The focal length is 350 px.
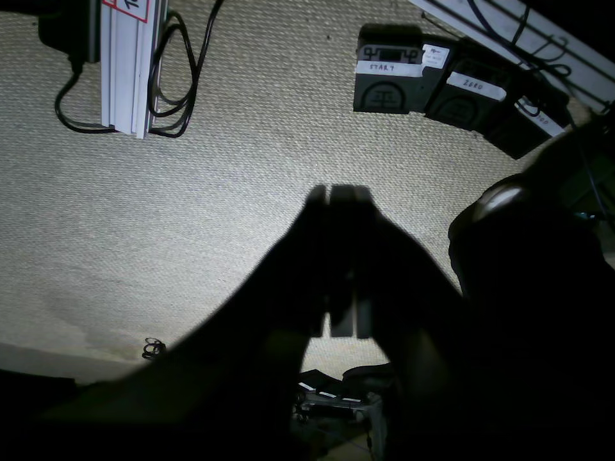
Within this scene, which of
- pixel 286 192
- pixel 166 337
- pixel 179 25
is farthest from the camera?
pixel 166 337

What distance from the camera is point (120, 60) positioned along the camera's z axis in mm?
531

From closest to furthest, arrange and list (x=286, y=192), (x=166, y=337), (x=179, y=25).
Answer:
1. (x=179, y=25)
2. (x=286, y=192)
3. (x=166, y=337)

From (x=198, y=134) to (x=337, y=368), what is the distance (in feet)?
4.00

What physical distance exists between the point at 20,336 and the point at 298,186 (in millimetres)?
1179

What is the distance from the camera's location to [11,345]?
4.407ft

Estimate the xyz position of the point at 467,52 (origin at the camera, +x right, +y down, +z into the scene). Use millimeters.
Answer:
(235, -261, 490)

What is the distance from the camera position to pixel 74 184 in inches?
30.43

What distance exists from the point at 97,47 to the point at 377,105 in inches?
16.24

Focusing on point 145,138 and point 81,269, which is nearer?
point 145,138

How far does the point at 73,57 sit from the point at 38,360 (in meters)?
1.35

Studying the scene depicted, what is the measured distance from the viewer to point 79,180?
30.06 inches

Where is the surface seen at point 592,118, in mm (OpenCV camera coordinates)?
(470, -186, 525)

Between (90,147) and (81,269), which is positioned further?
(81,269)

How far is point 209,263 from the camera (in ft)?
3.14

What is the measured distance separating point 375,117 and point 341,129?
0.215 feet

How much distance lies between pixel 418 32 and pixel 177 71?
37.7cm

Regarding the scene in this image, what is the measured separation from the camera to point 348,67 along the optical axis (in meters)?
0.56

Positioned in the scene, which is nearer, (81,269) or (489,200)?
(489,200)

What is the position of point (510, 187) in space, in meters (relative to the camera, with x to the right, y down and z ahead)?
(0.419, -0.089, 0.678)

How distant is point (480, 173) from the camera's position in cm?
69.5

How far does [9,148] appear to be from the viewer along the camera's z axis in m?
0.71

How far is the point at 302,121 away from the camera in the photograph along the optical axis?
2.082 ft
